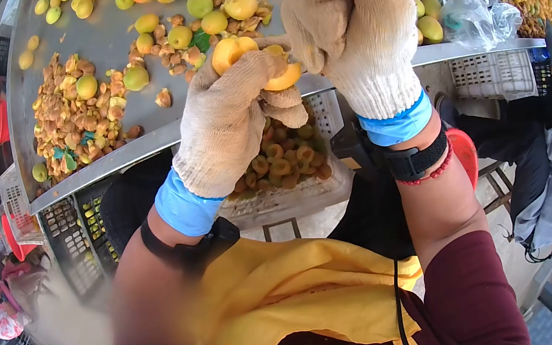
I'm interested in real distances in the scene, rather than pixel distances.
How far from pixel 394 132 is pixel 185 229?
0.641 ft

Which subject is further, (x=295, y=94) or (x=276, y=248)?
(x=276, y=248)

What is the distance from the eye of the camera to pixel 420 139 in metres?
0.146

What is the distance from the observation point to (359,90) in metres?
0.135

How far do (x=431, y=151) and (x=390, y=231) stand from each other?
0.545 ft

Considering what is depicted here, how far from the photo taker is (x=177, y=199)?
18.1 cm

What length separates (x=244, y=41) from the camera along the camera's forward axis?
15.8 centimetres

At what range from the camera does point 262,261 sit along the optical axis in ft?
1.140

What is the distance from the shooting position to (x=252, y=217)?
1.604 feet

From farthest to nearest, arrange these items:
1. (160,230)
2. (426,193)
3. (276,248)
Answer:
1. (276,248)
2. (160,230)
3. (426,193)

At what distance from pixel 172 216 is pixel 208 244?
0.231ft

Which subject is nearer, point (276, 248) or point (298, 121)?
point (298, 121)

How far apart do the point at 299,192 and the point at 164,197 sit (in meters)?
0.410

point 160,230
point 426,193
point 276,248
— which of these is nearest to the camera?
point 426,193

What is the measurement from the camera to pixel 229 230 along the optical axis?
260mm

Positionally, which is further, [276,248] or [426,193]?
[276,248]

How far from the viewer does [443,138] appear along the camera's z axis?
15.6cm

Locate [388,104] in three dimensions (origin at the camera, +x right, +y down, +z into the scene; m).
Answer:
(0.076, -0.045, 0.135)

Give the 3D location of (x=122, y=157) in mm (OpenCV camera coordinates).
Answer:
(-210, -17, 260)

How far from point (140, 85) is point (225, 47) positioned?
0.203 m

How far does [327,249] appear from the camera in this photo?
31.7 cm

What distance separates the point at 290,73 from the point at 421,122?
0.366ft

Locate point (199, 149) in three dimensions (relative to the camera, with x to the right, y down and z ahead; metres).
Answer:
(-0.057, -0.017, 0.162)
